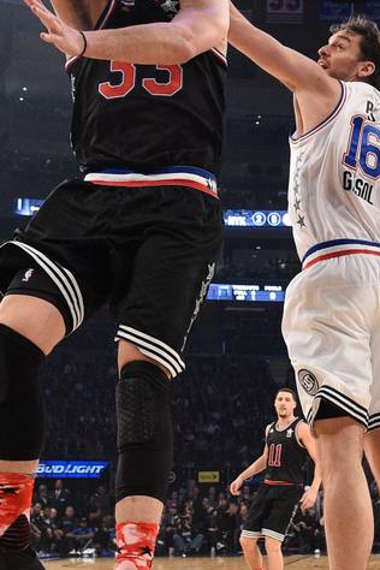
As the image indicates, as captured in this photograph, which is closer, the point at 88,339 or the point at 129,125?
the point at 129,125

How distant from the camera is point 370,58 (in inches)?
215

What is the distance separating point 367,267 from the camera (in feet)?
15.7

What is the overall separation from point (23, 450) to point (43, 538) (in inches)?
886

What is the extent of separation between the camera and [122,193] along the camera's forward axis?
154 inches

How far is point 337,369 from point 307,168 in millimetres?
1012

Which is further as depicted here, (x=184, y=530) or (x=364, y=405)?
(x=184, y=530)

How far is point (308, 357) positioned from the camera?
4.67 m

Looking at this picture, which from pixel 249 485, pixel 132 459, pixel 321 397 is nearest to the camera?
pixel 132 459

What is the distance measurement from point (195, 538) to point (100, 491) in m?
5.24

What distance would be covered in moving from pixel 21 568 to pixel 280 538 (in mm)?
8545

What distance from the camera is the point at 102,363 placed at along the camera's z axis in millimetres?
39768

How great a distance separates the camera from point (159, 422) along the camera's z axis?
11.9ft

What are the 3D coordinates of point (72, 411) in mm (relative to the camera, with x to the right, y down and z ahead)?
(-3788, 4088, 36173)

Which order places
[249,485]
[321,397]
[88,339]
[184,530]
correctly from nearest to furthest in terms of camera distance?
[321,397] → [184,530] → [249,485] → [88,339]

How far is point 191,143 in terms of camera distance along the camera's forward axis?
4034 millimetres

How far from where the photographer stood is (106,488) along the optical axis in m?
33.7

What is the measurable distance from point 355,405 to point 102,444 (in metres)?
31.2

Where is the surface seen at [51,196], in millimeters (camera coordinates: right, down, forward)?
(-511, -326, 4041)

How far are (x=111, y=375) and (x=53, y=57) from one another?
11407 mm

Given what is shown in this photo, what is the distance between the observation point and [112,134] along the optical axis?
4.02 m

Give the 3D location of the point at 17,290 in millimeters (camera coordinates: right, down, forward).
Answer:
(-581, 16, 3738)

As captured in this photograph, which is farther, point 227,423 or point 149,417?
point 227,423
